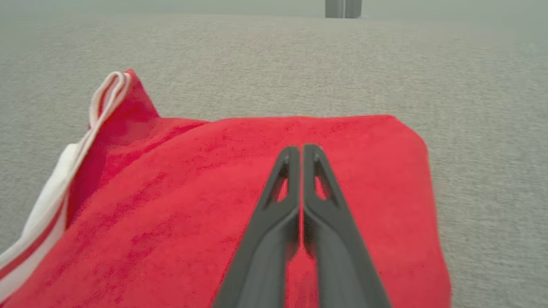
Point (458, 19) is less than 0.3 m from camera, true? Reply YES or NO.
NO

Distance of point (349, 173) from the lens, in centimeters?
The depth is 20.3 cm.

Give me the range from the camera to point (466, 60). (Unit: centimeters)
Looks like 30.9 cm.

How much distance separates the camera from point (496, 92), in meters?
It's about 0.271 m away.

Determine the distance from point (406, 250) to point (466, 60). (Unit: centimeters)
They're about 22.1 cm apart.

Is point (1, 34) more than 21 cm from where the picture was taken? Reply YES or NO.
YES

